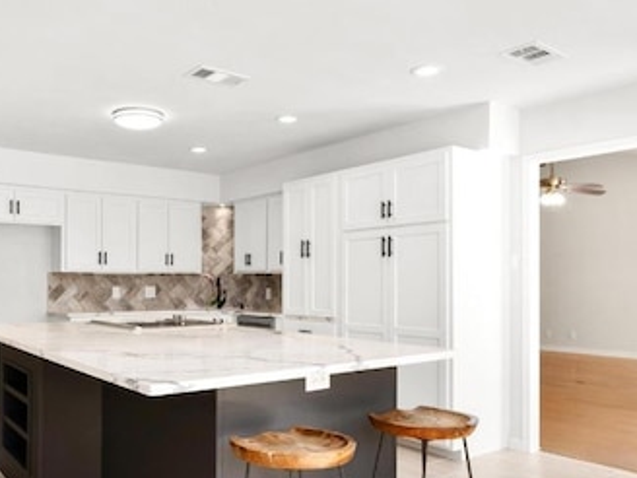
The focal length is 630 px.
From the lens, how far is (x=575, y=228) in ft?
32.9

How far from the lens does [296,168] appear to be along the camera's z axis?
6.26 metres

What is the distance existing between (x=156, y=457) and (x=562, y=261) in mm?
8829

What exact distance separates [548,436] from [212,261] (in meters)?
3.93

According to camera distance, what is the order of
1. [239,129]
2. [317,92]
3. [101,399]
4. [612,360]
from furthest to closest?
[612,360]
[239,129]
[317,92]
[101,399]

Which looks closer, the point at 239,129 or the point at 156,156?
the point at 239,129

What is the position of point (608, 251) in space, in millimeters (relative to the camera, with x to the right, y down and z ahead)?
(4075, 224, 9663)

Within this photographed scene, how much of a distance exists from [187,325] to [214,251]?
11.2 feet

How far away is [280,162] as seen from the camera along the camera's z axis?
644 centimetres

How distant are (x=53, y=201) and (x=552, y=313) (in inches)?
304

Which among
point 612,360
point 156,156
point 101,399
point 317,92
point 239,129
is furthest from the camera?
point 612,360

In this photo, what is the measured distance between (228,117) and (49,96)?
131 cm

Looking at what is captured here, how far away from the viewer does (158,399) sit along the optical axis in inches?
97.3

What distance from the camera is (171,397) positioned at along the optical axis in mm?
2382

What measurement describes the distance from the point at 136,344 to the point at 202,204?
4.46 meters

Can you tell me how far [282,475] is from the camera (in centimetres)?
235

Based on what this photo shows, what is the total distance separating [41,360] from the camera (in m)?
3.01

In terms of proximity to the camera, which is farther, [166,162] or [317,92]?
[166,162]

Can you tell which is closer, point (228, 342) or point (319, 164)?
point (228, 342)

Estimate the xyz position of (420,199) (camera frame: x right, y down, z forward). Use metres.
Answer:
(0.70, -0.27, 4.64)

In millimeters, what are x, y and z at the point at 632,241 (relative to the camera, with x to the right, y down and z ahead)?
(4277, 86, 9443)

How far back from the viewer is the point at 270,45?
3.44m

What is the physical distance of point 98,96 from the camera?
415 centimetres
